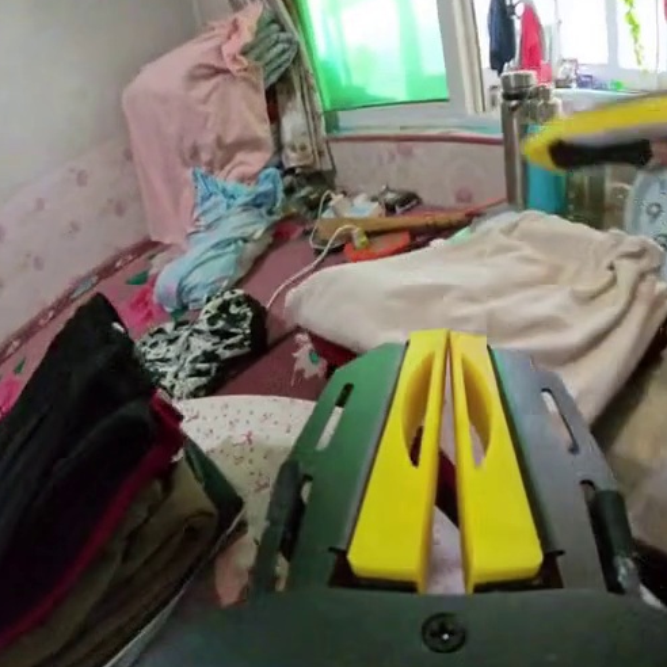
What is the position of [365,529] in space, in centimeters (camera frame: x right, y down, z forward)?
(0.4, 3.7, 6.8)

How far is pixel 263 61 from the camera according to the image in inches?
52.11

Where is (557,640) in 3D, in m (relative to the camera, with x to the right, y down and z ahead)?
(0.028, 0.044, 0.037)

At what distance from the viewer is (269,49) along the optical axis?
1317 mm

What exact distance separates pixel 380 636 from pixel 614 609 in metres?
0.036

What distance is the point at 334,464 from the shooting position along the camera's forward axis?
82mm

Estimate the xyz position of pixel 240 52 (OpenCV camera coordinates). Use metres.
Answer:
(-0.419, -1.034, 1.237)

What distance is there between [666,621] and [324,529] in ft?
0.204

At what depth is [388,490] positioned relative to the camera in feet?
0.243

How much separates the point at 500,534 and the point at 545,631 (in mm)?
23

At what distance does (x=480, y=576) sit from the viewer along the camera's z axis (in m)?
0.056

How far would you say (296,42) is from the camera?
135.1 cm

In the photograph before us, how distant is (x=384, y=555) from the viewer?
6.3 cm

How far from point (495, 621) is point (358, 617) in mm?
20

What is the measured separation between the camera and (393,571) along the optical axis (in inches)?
2.37

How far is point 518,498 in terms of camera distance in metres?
0.065

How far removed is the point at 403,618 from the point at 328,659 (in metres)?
0.013

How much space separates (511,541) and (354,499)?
32 millimetres
